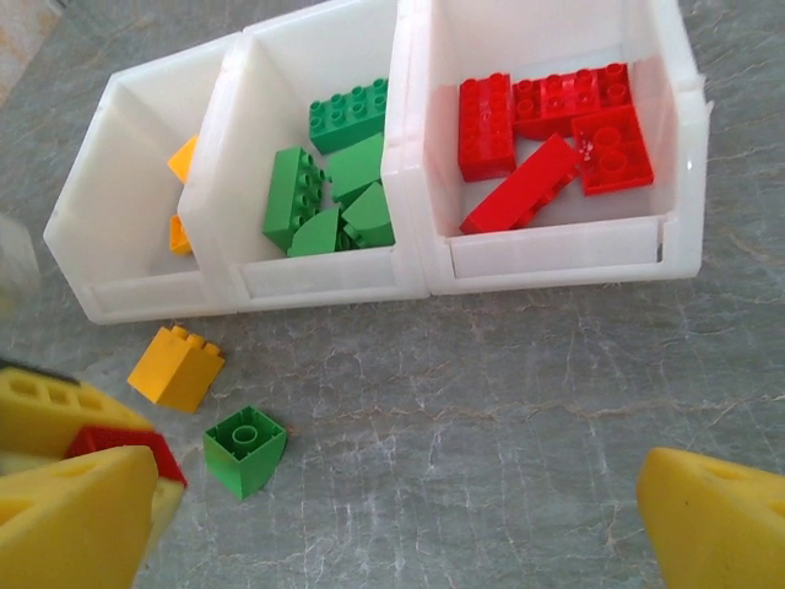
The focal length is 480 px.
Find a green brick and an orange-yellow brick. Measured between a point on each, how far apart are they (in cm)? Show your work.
Green brick: pixel (243, 447), depth: about 25.3 cm
Orange-yellow brick: pixel (178, 367), depth: about 27.9 cm
Difference in the image plane: about 6.0 cm
Depth difference = 27.9 - 25.3 = 2.6 cm
Total distance = sqrt(difference in the image plane^2 + depth difference^2) = sqrt(6.0^2 + 2.6^2) = 6.5 cm
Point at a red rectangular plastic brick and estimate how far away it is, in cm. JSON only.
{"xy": [608, 140], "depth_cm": 24.6}
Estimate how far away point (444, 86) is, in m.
0.25
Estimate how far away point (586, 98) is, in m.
0.26
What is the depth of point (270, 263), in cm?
26.5
